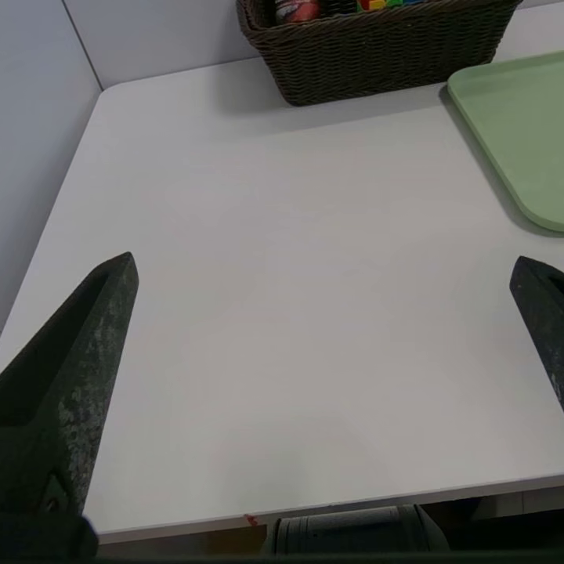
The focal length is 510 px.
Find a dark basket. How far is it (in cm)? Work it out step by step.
Position in the image: (337, 57)
Endpoints: (260, 52), (494, 52)
Size in pixels = 494 - 260 = 234 px
True size: about 25.0 cm
Depth = focal length * true size / size in pixels = 510 * 25.0 / 234 = 54.5 cm
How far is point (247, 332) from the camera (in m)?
0.36
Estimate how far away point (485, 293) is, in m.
0.35
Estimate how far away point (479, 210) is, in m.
0.41
